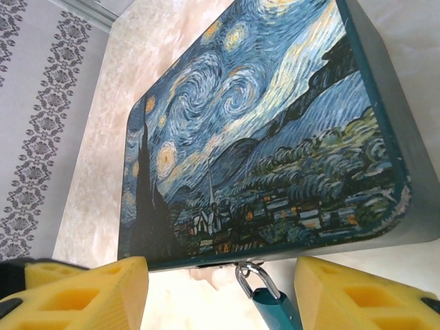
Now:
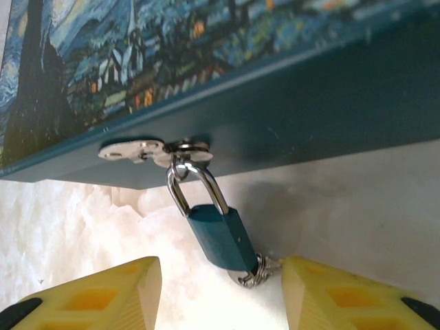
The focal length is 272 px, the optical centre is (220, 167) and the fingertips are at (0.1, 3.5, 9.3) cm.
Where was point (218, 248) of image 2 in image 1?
[276, 323]
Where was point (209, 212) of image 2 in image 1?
[266, 295]
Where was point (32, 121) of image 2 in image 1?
[150, 241]
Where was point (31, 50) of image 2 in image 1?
[143, 190]
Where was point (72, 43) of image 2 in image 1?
[174, 197]
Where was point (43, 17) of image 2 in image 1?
[150, 170]
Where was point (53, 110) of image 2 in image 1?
[165, 238]
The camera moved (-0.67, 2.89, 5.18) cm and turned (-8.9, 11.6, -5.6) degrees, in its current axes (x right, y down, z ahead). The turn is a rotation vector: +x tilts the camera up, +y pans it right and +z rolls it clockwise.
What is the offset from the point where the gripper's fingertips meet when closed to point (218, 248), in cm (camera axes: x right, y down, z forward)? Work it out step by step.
In image 1: (276, 323)
Lens distortion: small
Corrected for the turn = (276, 323) rotated by (8.9, -11.6, 5.6) degrees = (206, 271)
Shift in y = 271 - 248 = 23 px
Pixels from centre = 271 - 167 = 104 px
Depth = (focal length * move down - pixels from centre * move ahead) / shift = (272 * 2.89 - 104 * 5.18) / 23 = (786.08 - 538.72) / 23 = 247.36 / 23 = 10.8 cm
Right of the camera = (x - centre x) * depth / focal length = (218 - 220) * 10.8 / 272 = -0.1 cm
Down from the camera = (y - centre y) * depth / focal length = (248 - 167) * 10.8 / 272 = 3.2 cm
From the fingertips = (right, down, depth) - fingertips = (-0.1, 3.2, 10.8) - (0.1, 3.5, 9.3) = (-0.2, -0.3, 1.5) cm
If I closed now, would that point be between the fingertips? maybe
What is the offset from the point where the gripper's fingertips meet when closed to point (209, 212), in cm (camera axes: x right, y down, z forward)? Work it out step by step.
In image 1: (266, 295)
Lens distortion: small
Corrected for the turn = (266, 295) rotated by (8.9, -11.6, 5.6) degrees = (200, 247)
Shift in y = 247 - 212 = 35 px
Pixels from centre = 247 - 167 = 80 px
Depth = (focal length * move down - pixels from centre * move ahead) / shift = (272 * 2.89 - 80 * 5.18) / 35 = (786.08 - 414.4) / 35 = 371.68 / 35 = 10.6 cm
Right of the camera = (x - centre x) * depth / focal length = (209 - 220) * 10.6 / 272 = -0.4 cm
Down from the camera = (y - centre y) * depth / focal length = (212 - 167) * 10.6 / 272 = 1.8 cm
From the fingertips = (right, down, depth) - fingertips = (-0.4, 1.8, 10.6) - (0.1, 3.5, 9.3) = (-0.5, -1.7, 1.3) cm
If I closed now, would that point be between the fingertips? no
